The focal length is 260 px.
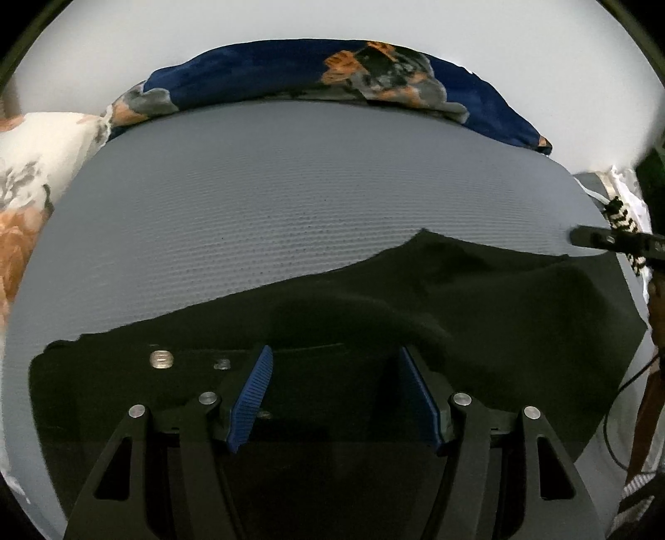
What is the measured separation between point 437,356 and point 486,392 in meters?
0.04

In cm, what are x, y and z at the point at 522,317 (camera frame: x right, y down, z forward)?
(15.0, 3.0, 16.2)

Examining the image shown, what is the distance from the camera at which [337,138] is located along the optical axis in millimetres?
285

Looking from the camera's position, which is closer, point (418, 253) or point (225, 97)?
point (418, 253)

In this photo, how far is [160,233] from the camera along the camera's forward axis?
178 millimetres

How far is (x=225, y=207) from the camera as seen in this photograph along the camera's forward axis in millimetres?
201

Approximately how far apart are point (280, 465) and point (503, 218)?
0.32m

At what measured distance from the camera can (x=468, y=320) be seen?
0.513 feet

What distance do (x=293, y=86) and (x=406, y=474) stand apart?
1.574 ft

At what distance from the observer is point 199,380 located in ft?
0.37

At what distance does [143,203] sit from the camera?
195mm

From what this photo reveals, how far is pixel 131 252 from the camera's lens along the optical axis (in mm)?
165

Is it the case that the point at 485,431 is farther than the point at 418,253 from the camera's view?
No

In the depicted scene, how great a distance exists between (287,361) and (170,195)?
0.20 m

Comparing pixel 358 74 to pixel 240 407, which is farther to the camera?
pixel 358 74

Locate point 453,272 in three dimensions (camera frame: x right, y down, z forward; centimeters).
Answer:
(9.3, -0.6, 18.3)

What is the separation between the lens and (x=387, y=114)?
14.13 inches
